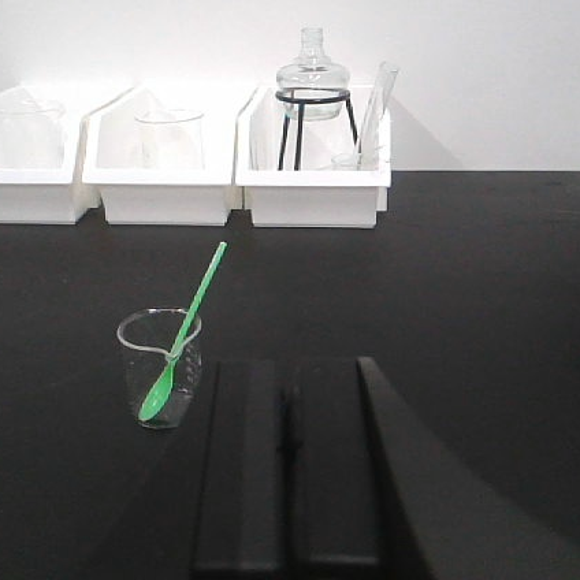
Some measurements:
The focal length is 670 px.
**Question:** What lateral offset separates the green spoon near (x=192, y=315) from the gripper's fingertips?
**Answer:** Something like 5.5 cm left.

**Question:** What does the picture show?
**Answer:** A gripper faces a clear beaker with a stirring utensil in it on a dark surface, with bins of glassware against a wall behind.

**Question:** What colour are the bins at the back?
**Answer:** White

